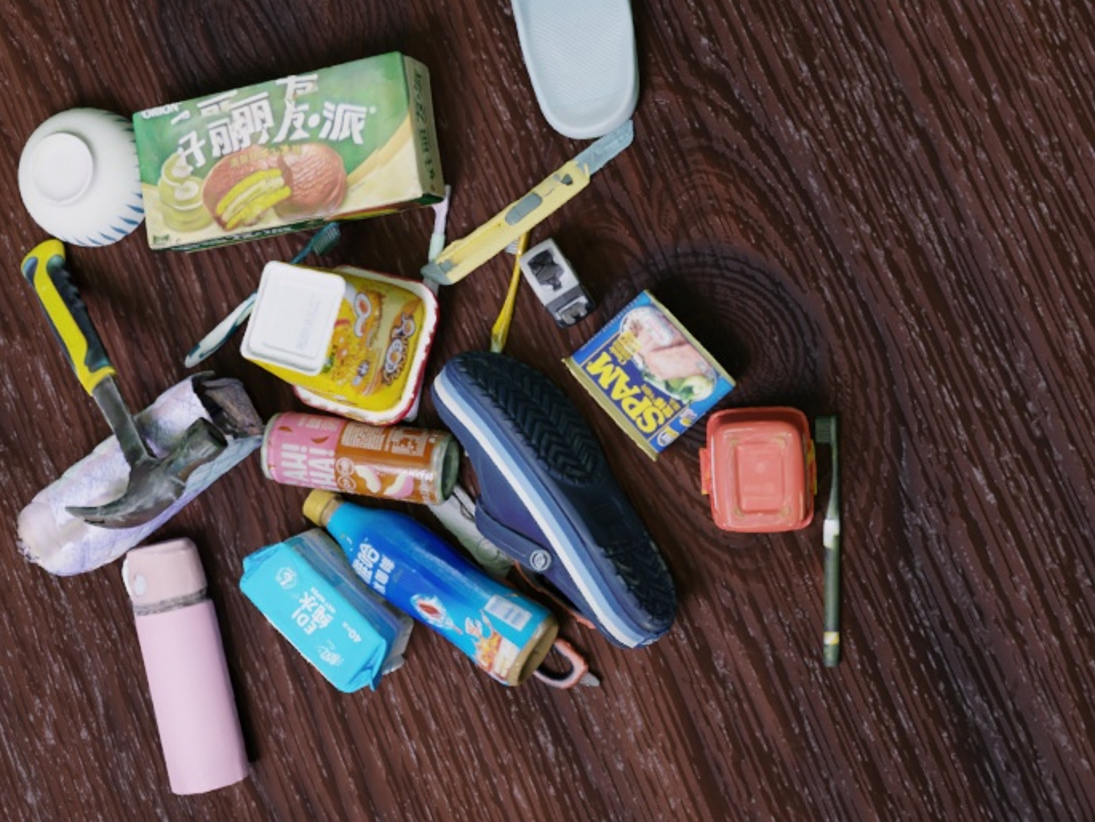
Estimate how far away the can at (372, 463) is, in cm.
114.7
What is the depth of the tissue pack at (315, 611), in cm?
114.5
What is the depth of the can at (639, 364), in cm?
109.2
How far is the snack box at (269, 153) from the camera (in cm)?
116.0
